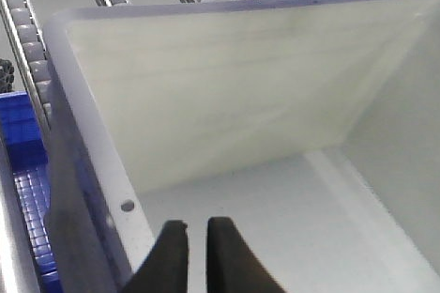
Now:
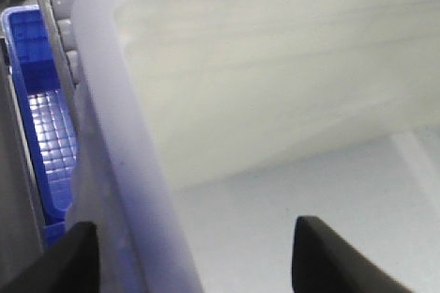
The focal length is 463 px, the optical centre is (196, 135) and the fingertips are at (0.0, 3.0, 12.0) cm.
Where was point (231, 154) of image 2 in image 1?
[171, 158]
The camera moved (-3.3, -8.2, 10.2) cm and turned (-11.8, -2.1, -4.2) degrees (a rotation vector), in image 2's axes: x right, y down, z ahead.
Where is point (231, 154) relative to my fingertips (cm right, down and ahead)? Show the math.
In image 1: (171, 158)
Lens distortion: small
With the camera's turn undone = (171, 158) rotated by (11.8, 2.1, 4.2) degrees = (190, 61)
Disparity in y = 61 - 154 = -93 px
Pixels from centre = 61 - 135 = -74 px
Depth = (focal length * move down - pixels from centre * move ahead) / disparity = (463 * (-8.2) - (-74) * 10.2) / (-93) = (-3796.6 - (-754.8)) / (-93) = -3041.8 / (-93) = 32.7 cm
Right of the camera = (x - centre x) * depth / focal length = (231 - 196) * 32.7 / 463 = 2.5 cm
Down from the camera = (y - centre y) * depth / focal length = (154 - 135) * 32.7 / 463 = 1.3 cm
Offset = (right, down, depth) - fingertips = (2.5, 1.3, 32.7) - (0.0, 3.0, 12.0) = (2.5, -1.7, 20.7) cm
Between the fingers? no
